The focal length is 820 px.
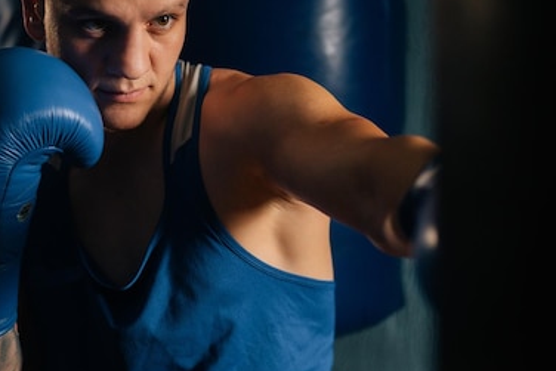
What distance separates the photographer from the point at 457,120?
0.33m

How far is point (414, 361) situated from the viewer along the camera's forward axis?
179 centimetres

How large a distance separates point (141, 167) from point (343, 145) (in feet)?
1.35

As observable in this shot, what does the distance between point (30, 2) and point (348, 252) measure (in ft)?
2.24

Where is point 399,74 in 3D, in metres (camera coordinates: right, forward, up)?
(0.22, 1.48, 0.20)

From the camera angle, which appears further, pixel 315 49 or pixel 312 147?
pixel 315 49

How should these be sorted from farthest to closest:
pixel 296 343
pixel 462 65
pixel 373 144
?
pixel 296 343 > pixel 373 144 > pixel 462 65

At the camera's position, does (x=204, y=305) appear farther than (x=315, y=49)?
No

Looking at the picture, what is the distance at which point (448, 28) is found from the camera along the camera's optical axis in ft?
1.08

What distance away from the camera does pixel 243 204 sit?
1.05 m

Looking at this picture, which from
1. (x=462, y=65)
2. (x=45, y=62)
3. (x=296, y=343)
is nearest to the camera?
(x=462, y=65)

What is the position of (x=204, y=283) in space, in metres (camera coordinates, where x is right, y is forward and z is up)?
(-0.10, 1.08, -0.13)

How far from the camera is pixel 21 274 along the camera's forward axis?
1.23 m

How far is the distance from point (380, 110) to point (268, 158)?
1.77ft

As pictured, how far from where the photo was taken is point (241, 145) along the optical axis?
1.01 meters

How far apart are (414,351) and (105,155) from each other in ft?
2.94

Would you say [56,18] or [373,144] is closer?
[373,144]

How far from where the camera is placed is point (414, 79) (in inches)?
66.1

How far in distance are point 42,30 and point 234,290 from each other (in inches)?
17.8

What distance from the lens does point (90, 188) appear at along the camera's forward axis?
120 centimetres

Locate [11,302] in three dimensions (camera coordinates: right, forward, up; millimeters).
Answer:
(-359, 1118, -157)

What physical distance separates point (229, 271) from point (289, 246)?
0.09 m

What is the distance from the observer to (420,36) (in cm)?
167
